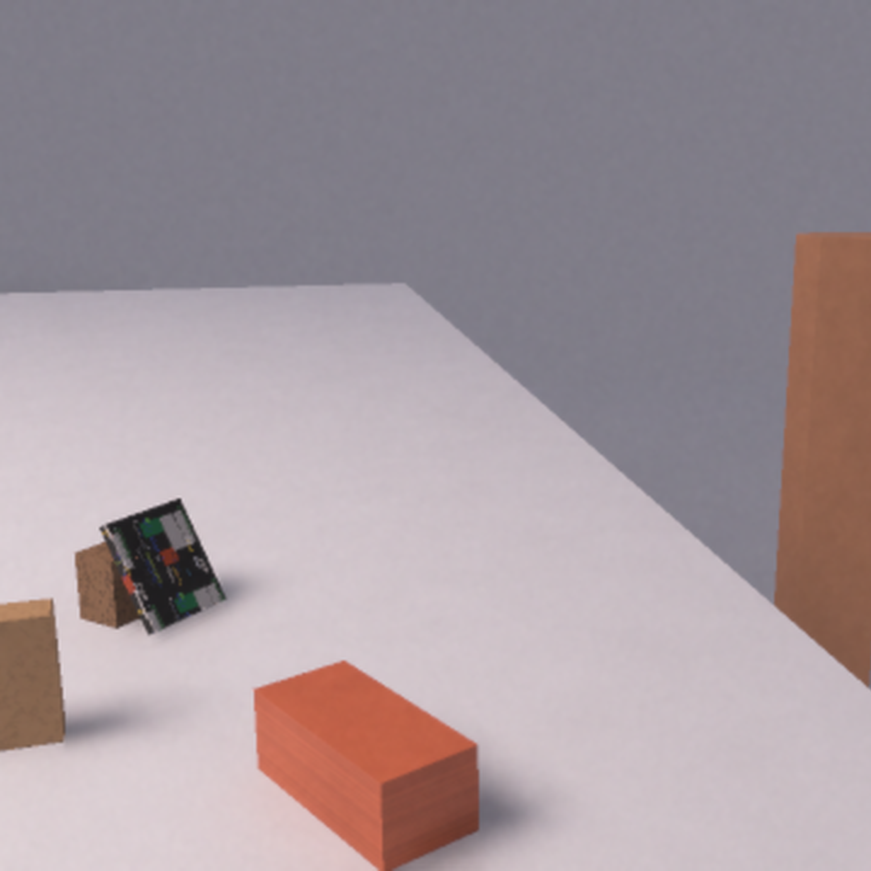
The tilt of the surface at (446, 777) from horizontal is 90 deg.
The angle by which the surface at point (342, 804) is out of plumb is 0 deg.
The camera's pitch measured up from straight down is 75 deg.
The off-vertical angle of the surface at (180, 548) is 29 deg.
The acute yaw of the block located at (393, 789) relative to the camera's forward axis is 35 deg.
